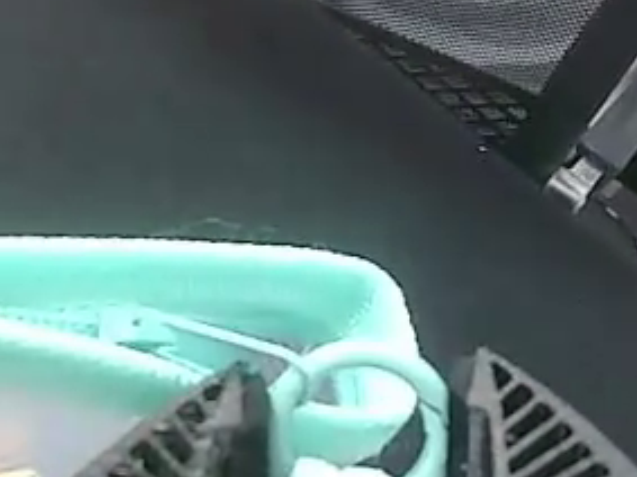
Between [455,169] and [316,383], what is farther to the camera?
[455,169]

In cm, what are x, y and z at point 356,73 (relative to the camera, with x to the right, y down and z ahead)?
(2.0, -8.4, 52.1)

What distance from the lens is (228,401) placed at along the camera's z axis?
13.8 cm

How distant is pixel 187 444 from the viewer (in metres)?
0.129

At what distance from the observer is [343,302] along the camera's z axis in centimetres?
18.7

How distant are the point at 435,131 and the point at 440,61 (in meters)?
0.137

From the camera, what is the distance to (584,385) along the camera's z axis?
1.423 ft

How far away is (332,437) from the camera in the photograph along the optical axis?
153 mm

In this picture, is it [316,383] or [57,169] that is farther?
[57,169]

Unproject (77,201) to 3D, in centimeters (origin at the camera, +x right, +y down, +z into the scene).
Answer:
(-9.3, -1.4, 40.7)

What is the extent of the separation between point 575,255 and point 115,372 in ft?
1.185

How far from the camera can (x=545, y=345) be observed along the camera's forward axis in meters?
0.442

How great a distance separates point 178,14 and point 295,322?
0.343 m

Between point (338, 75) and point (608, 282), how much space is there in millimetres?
170

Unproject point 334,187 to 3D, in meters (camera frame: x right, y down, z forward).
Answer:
(0.007, -0.023, 0.462)

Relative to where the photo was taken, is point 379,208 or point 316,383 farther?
point 379,208

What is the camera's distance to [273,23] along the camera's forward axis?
1.716 ft

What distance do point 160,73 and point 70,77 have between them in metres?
0.041

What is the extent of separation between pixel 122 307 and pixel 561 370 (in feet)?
0.958

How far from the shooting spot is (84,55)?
0.462m

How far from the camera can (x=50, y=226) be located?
39.5 cm
